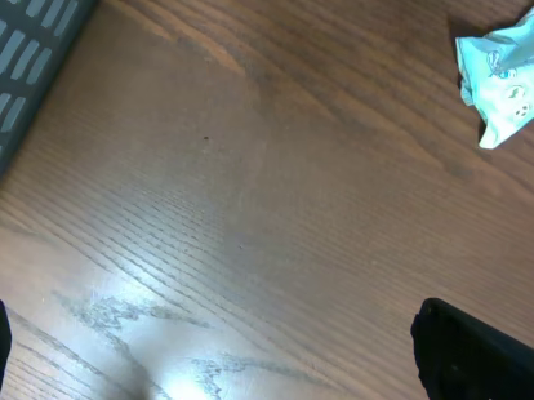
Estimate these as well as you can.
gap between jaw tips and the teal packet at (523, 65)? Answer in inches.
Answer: Approx. 11.2 inches
